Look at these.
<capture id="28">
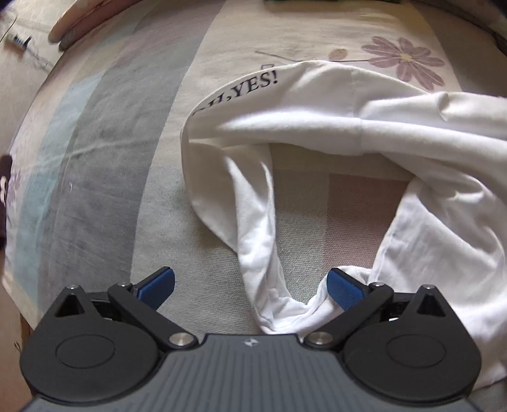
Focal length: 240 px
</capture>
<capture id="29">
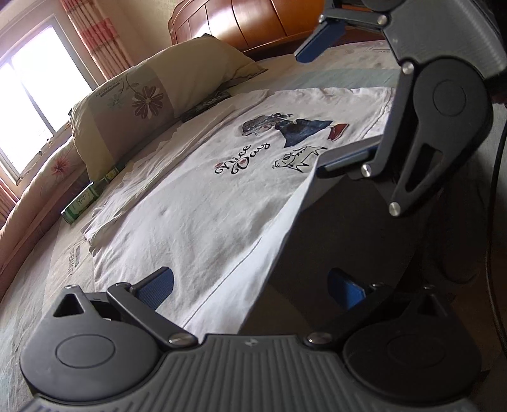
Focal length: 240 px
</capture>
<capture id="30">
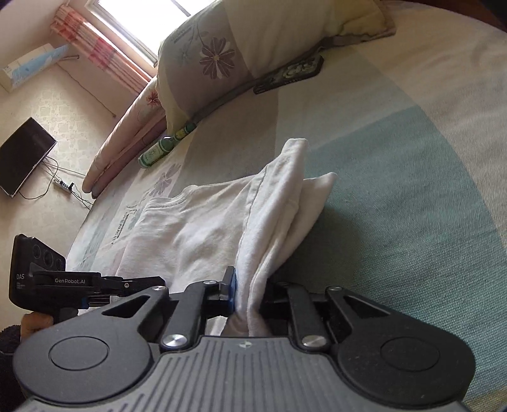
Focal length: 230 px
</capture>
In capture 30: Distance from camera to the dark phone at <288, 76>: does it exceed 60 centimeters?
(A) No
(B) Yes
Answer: A
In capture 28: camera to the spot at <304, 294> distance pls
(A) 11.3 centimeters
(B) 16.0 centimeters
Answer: B
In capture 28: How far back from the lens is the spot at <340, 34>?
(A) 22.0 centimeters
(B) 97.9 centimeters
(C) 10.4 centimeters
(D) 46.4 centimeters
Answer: A
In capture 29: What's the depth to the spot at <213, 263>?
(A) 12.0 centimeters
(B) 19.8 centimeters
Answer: B
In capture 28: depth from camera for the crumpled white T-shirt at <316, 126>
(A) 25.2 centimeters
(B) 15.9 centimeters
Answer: B
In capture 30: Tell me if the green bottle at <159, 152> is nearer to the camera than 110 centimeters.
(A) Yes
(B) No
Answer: A
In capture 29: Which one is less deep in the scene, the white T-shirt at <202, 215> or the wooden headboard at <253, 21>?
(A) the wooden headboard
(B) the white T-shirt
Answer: B
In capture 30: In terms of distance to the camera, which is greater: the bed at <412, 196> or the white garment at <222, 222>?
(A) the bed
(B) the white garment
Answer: B
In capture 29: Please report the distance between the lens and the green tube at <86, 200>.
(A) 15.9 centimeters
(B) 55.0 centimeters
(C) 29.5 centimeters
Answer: B
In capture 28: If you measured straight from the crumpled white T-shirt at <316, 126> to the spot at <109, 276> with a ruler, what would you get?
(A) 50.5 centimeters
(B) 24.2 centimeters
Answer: B
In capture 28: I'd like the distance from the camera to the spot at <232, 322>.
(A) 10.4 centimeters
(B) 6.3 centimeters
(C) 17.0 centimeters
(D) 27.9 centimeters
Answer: C
